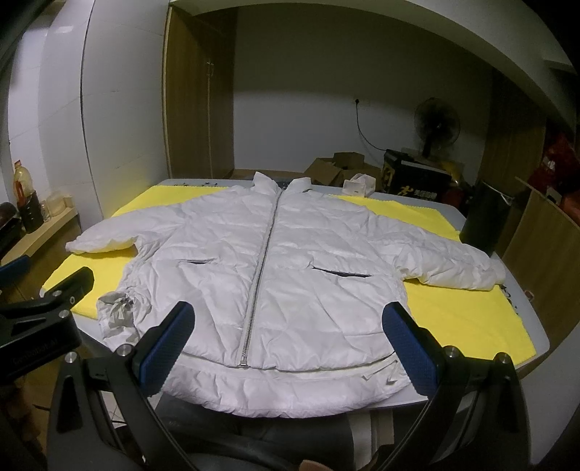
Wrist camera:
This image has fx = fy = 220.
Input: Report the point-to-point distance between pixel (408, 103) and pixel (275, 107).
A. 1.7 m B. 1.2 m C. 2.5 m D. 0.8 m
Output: B
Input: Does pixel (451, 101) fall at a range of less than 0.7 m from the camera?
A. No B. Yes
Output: A
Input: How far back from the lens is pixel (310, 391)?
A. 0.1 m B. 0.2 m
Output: B
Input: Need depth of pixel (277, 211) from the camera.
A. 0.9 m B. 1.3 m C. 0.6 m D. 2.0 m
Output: C
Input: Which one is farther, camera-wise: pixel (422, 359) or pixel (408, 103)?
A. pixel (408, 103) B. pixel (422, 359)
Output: A
